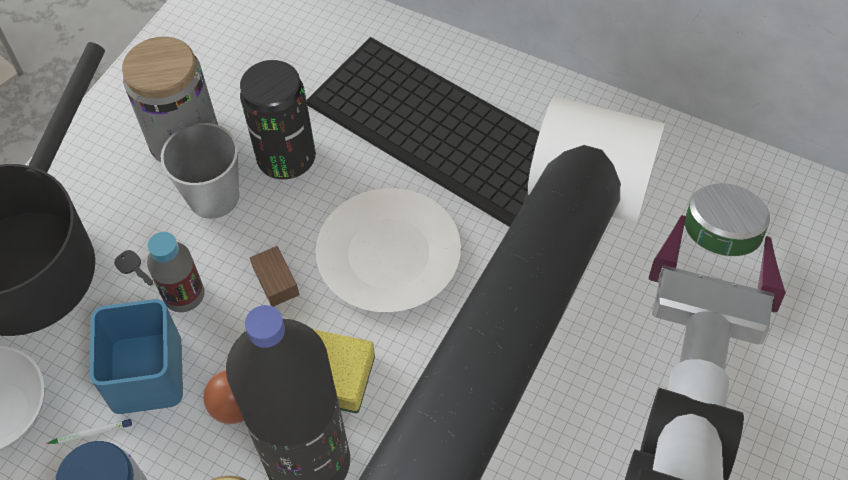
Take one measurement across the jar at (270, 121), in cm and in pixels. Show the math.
Real size: about 7.0 cm
Endpoints: (248, 127), (308, 111)
Size in pixels = sqrt((308 - 248)^2 + (127 - 111)^2) = 62 px
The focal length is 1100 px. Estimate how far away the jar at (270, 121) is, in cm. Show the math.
Distance = focal length * real size / size in pixels = 1100 * 7.0 / 62 = 124.2 cm
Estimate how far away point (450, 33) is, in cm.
144.5
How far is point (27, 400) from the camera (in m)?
1.18
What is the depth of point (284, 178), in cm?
131.9
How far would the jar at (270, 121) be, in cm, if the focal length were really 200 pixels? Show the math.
Distance = focal length * real size / size in pixels = 200 * 7.0 / 62 = 22.6 cm
